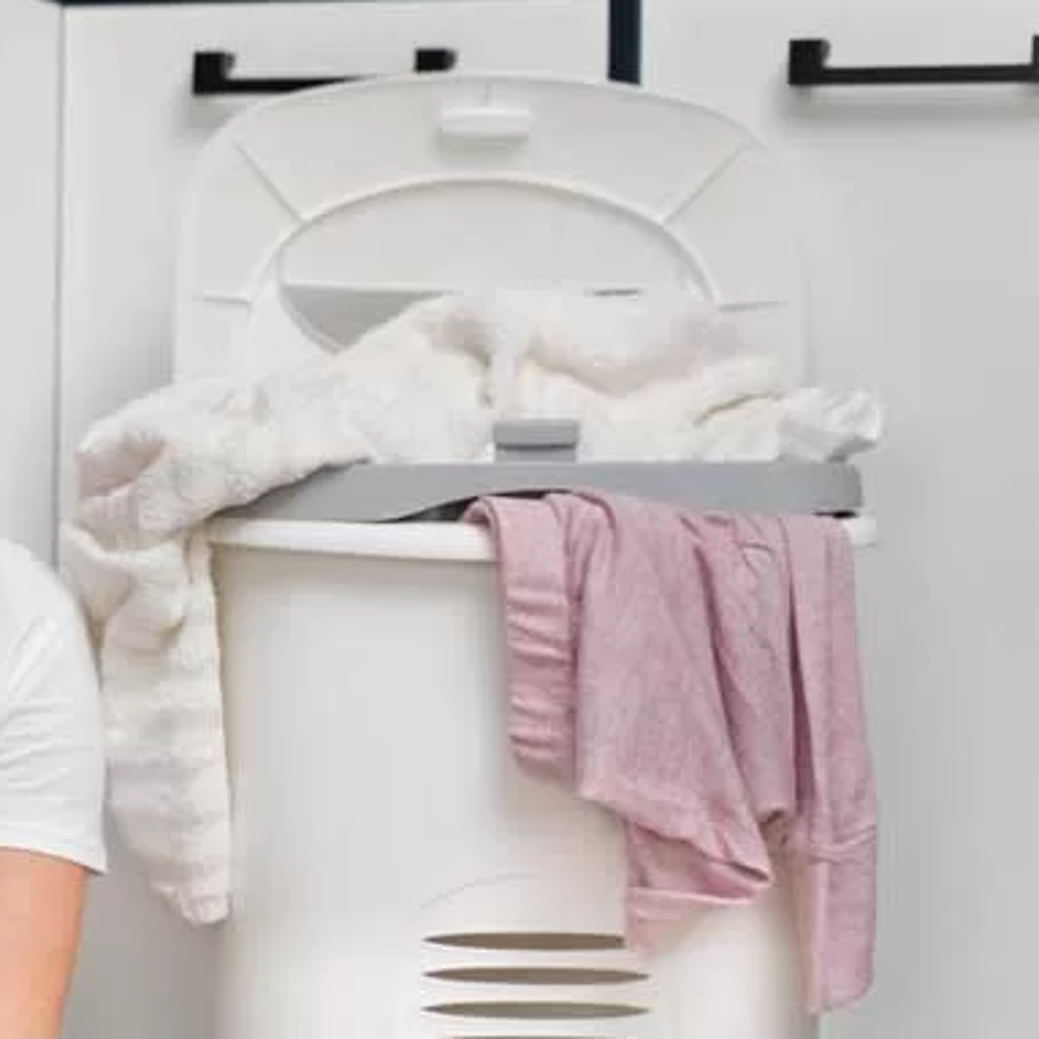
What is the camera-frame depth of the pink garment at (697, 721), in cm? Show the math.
Opposite edges: (814, 518), (814, 1014)
True size across the view ≈ 28.6 cm
Apparent size = 1014 - 518 = 496 px
Focal length ≈ 3250 px
Distance from the camera = focal length * true size / apparent size = 3250 * 28.6 / 496 = 187.4 cm
